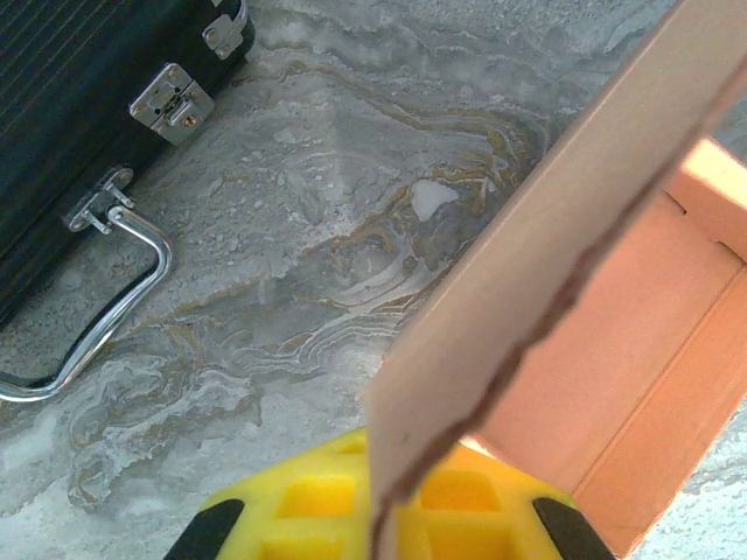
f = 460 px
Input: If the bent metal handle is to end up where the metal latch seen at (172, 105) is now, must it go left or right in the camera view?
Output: right
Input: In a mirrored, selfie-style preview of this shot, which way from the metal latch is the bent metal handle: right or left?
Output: right
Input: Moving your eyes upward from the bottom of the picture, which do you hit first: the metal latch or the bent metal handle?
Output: the bent metal handle
